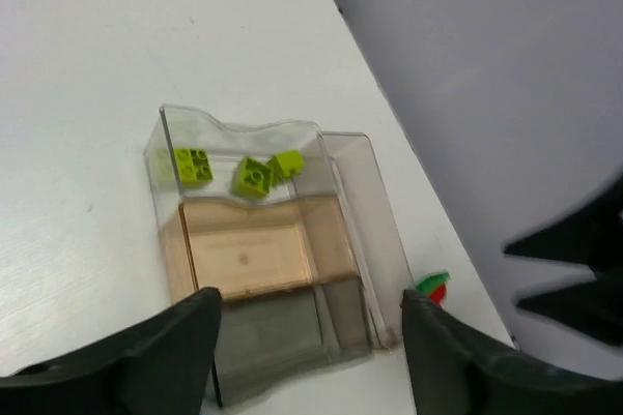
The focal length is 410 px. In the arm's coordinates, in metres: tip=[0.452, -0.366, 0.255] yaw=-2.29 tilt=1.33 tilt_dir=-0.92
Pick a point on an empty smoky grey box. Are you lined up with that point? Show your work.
Empty smoky grey box: pixel (278, 348)
Where the gripper would land, going straight down: (139, 358)
Offset right in the picture ~ 0.126 m
Offset up in the picture ~ 0.019 m
Picture right, in the arm's axes = (cos(yaw), sin(yaw)) = (cos(-2.29), sin(-2.29)) = (-0.659, -0.752)
Picture up, in the arm's axes = (-sin(yaw), cos(yaw)) = (0.752, -0.659)
Move = offset right * picture right + offset up * picture up = 0.126 * (-0.659, -0.752) + 0.019 * (0.752, -0.659) = (-0.069, -0.107) m
Goal = tip + move = (0.452, -0.366) + (-0.069, -0.107) = (0.383, -0.473) m
Length of the move = sqrt((-0.069)**2 + (-0.107)**2) = 0.127 m
Lined up (within 0.02 m)? 0.127 >= 0.02, so no
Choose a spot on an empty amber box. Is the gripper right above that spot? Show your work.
Empty amber box: pixel (248, 249)
Where the gripper would land, going straight down: (139, 358)
Offset right in the picture ~ 0.084 m
Offset up in the picture ~ 0.111 m
Picture right, in the arm's axes = (cos(yaw), sin(yaw)) = (cos(-2.29), sin(-2.29)) = (-0.659, -0.752)
Picture up, in the arm's axes = (-sin(yaw), cos(yaw)) = (0.752, -0.659)
Move = offset right * picture right + offset up * picture up = 0.084 * (-0.659, -0.752) + 0.111 * (0.752, -0.659) = (0.028, -0.136) m
Goal = tip + move = (0.452, -0.366) + (0.028, -0.136) = (0.480, -0.502) m
Length of the move = sqrt(0.028**2 + (-0.136)**2) = 0.139 m
Lined up (within 0.02 m)? 0.139 >= 0.02, so no
